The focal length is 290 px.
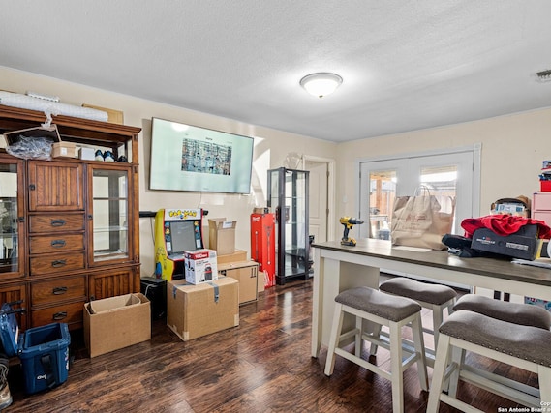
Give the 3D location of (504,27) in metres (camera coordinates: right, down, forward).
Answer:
(1.50, -1.18, 1.94)

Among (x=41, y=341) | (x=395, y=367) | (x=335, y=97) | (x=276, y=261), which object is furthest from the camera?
(x=276, y=261)

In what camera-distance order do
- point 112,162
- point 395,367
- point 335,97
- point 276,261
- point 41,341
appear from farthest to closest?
point 276,261 > point 335,97 > point 112,162 > point 41,341 > point 395,367

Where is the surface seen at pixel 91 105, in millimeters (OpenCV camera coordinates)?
(-1832, -1002, 2864)

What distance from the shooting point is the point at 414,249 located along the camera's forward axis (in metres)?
2.00

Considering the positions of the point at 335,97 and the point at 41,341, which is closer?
the point at 41,341

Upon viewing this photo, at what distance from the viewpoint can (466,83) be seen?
2850 mm

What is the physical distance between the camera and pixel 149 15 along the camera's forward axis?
1840 millimetres

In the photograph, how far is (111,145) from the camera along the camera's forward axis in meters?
3.13

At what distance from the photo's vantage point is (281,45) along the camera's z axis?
7.11 ft

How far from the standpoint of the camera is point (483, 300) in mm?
1908

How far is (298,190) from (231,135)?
140 centimetres

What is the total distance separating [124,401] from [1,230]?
5.75 feet

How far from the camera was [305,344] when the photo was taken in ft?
8.34

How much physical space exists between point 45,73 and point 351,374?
3.66m

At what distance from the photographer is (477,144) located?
4068mm

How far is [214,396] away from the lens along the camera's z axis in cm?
186

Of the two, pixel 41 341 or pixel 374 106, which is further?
pixel 374 106

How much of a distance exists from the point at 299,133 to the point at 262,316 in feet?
10.2

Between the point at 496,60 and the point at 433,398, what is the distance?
8.30 ft

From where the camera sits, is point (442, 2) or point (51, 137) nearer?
point (442, 2)

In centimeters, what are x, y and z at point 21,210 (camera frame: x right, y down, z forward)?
(-205, 3, 232)

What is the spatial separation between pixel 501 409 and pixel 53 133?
3753 mm
